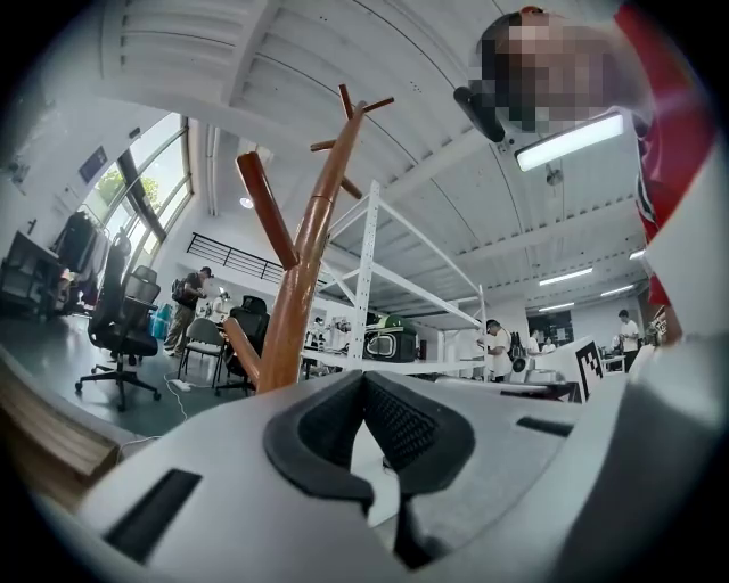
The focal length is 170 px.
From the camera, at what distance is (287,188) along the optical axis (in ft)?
13.172

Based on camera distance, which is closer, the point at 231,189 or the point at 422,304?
the point at 422,304

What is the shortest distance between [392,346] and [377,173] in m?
1.856

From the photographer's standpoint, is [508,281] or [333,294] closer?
[333,294]

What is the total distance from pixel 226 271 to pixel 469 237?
6.721m

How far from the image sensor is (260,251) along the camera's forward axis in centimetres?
567.3

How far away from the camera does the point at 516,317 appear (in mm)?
4146

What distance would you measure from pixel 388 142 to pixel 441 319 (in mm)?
1823

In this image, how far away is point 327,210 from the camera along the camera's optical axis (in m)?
0.179

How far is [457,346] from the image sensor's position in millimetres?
2247

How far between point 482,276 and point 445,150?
10.901ft

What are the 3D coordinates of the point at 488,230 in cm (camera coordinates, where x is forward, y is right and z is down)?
(230.8, 197.4, -95.3)

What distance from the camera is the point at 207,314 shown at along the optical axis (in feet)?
11.342

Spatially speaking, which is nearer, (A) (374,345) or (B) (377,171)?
(A) (374,345)

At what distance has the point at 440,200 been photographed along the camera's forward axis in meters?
1.976

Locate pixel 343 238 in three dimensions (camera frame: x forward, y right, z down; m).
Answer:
(1.267, -0.156, -0.394)

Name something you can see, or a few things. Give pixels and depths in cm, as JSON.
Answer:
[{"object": "rack", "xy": [299, 298], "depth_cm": 13.9}]

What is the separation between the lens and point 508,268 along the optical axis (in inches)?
124.02
